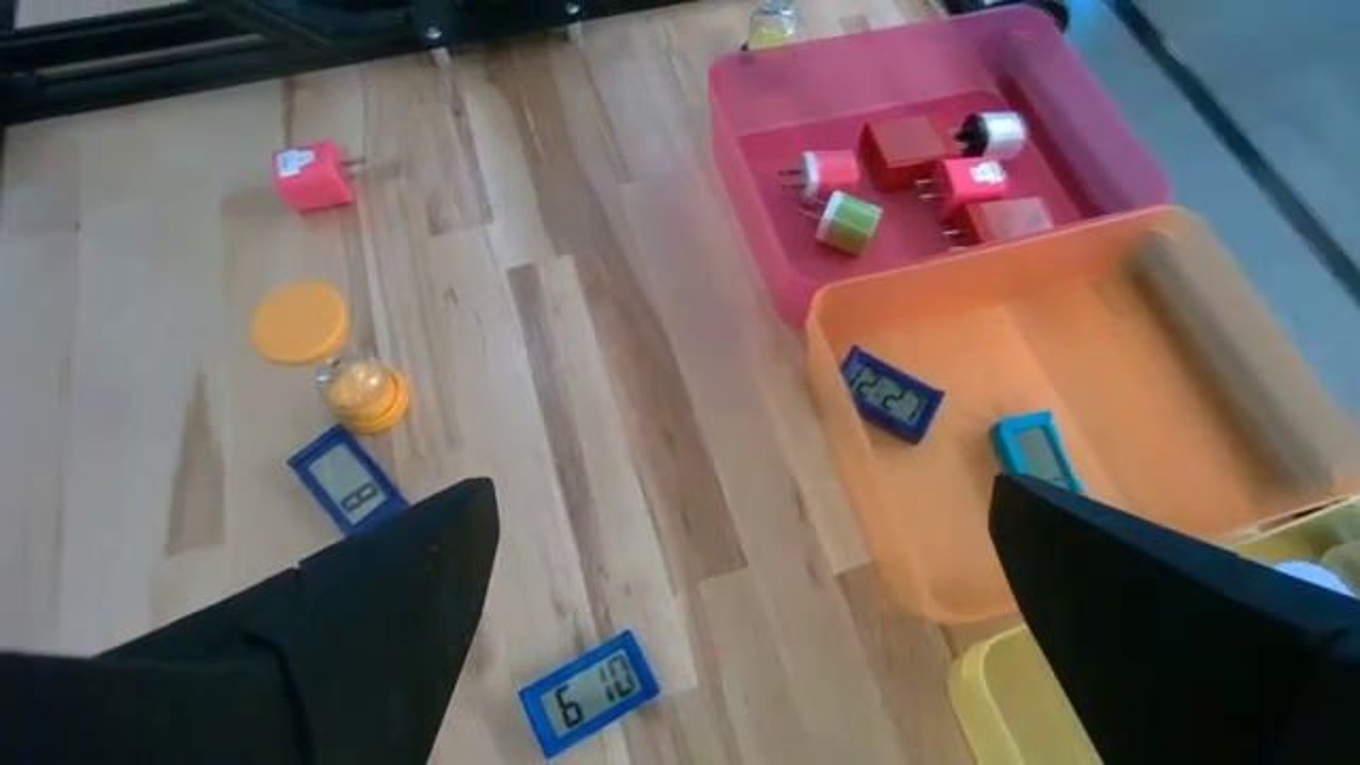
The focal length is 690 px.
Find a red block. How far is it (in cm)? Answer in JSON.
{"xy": [313, 188], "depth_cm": 45.0}
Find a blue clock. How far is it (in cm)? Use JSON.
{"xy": [602, 687], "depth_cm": 34.1}
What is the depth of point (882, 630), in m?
0.369
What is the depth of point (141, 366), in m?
0.415
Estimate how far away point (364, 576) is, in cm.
7.1
